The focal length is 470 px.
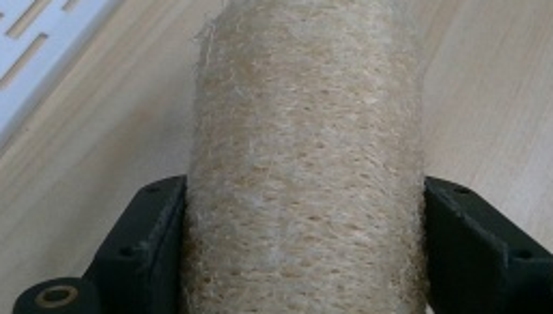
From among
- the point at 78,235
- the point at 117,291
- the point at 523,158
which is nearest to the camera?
the point at 117,291

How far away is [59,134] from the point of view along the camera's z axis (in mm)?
130

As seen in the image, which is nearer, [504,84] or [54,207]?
[54,207]

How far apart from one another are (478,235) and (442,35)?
0.100 m

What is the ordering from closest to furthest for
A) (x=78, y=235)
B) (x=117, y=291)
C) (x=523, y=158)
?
(x=117, y=291)
(x=78, y=235)
(x=523, y=158)

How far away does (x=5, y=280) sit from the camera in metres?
0.112

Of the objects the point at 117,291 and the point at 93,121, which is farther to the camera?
the point at 93,121

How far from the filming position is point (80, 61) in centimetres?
14.0

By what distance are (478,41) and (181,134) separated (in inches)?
3.93

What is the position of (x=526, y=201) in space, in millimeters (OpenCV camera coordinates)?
(70, 13, 134)

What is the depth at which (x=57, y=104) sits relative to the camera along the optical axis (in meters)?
0.133

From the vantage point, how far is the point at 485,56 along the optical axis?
153 mm

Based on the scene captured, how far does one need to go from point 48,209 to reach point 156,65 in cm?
5.2

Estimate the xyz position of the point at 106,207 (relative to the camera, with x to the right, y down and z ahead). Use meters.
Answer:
(-0.045, 0.013, 0.122)

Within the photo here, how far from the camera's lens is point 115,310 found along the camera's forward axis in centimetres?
6.5

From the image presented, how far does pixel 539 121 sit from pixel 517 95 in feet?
0.033

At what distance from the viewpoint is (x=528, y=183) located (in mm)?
136

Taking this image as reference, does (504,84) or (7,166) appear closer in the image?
(7,166)

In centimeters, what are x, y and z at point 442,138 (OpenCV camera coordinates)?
(4.9, -0.5, 13.9)

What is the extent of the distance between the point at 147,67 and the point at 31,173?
0.045 meters

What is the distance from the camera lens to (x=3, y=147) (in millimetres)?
127

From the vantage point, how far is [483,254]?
7.1 cm
